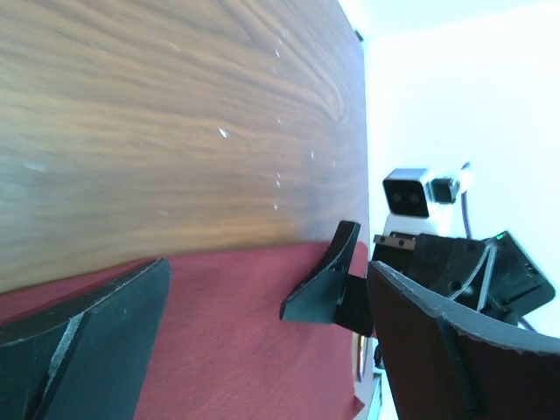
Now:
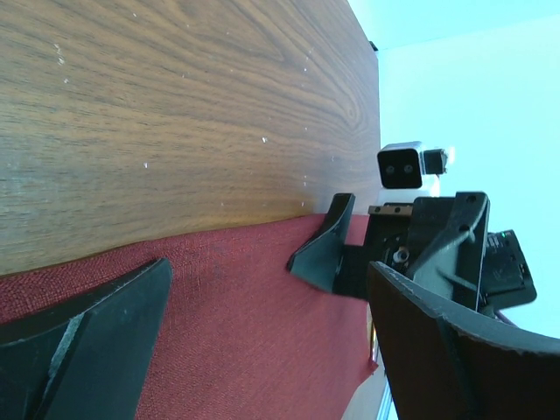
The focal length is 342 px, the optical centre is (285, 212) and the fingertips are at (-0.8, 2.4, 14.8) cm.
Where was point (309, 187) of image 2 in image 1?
[283, 188]
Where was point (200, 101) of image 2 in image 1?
[128, 83]
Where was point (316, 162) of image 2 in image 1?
[291, 159]
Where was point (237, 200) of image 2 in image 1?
[188, 207]
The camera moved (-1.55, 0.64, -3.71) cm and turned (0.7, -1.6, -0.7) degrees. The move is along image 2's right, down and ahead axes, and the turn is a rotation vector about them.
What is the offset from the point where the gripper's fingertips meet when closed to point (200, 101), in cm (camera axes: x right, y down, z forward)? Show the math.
Match in image 1: (128, 83)
Lens distortion: small
With the camera's turn undone = (128, 83) rotated by (-0.7, 1.6, 0.7) degrees = (142, 87)
Disparity in x = 142 - 200 = -58 px
Pixels from centre = 142 - 285 = -143 px
Depth = (focal length * move right - pixels from centre * move ahead) / disparity = (342 * (-1.55) - (-143) * (-3.71)) / (-58) = (-530.1 - 530.53) / (-58) = -1060.63 / (-58) = 18.3 cm
Right of the camera = (x - centre x) * depth / focal length = (200 - 285) * 18.3 / 342 = -4.5 cm
Down from the camera = (y - centre y) * depth / focal length = (101 - 212) * 18.3 / 342 = -5.9 cm
From the fingertips = (right, down, depth) - fingertips = (-4.5, -5.9, 18.3) - (-0.8, 2.4, 14.8) = (-3.7, -8.3, 3.5) cm
Between the fingers? no
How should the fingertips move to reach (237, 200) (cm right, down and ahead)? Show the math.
Match in image 1: (188, 207)
Lens distortion: small
With the camera's turn undone = (188, 207) rotated by (-0.7, 1.6, 0.7) degrees = (198, 210)
Disparity in x = 198 - 237 = -39 px
Pixels from centre = 198 - 285 = -87 px
Depth = (focal length * move right - pixels from centre * move ahead) / disparity = (342 * (-1.55) - (-87) * (-3.71)) / (-39) = (-530.1 - 322.77) / (-39) = -852.87 / (-39) = 21.9 cm
Right of the camera = (x - centre x) * depth / focal length = (237 - 285) * 21.9 / 342 = -3.1 cm
Down from the camera = (y - centre y) * depth / focal length = (200 - 212) * 21.9 / 342 = -0.8 cm
From the fingertips = (right, down, depth) - fingertips = (-3.1, -0.8, 21.9) - (-0.8, 2.4, 14.8) = (-2.3, -3.2, 7.1) cm
Between the fingers? no
